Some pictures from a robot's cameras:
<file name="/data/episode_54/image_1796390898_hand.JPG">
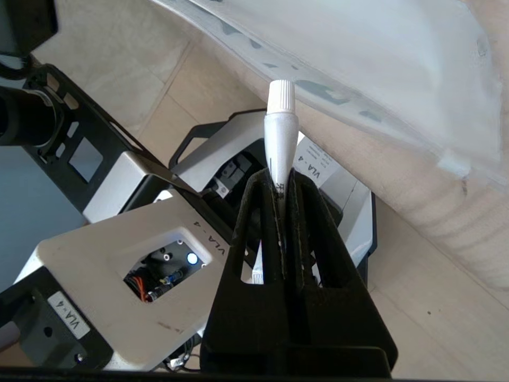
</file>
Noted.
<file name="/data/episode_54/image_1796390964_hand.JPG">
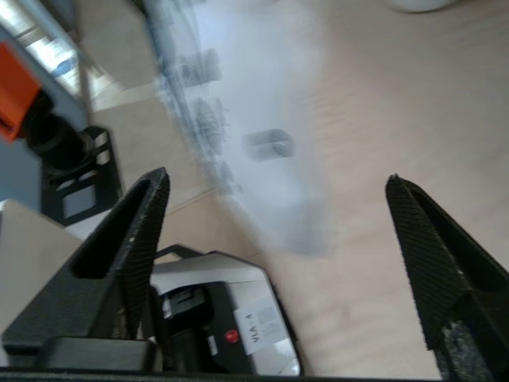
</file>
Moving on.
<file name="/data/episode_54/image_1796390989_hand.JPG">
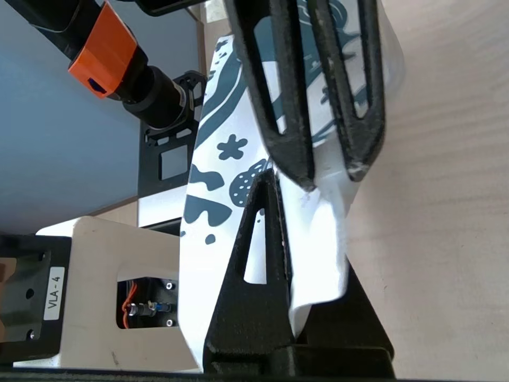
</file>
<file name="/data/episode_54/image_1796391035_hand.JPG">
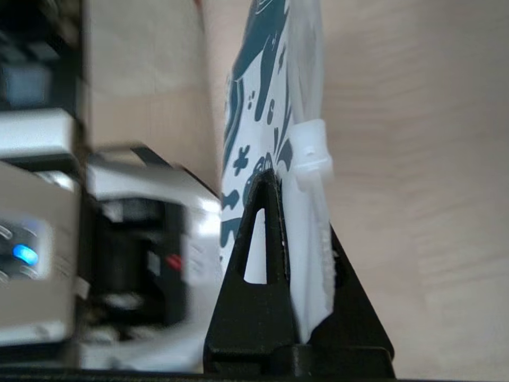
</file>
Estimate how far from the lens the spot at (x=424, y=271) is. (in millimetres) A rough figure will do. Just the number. 227
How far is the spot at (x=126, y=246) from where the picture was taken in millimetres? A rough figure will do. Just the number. 824
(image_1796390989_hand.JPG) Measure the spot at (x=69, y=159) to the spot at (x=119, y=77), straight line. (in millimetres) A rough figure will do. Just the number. 778
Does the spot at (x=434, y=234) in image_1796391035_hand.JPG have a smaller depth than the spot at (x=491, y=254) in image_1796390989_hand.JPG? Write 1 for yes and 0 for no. 0
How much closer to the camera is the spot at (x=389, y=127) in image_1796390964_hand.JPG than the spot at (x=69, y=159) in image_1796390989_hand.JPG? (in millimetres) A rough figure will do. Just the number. 811
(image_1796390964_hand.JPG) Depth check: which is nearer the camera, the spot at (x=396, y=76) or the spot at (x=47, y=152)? spot at (x=396, y=76)
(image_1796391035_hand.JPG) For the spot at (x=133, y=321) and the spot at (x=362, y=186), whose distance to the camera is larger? spot at (x=133, y=321)
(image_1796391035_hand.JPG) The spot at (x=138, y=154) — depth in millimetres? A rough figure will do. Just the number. 870
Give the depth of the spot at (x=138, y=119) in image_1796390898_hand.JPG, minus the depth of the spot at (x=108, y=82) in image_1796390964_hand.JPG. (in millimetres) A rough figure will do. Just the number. -651
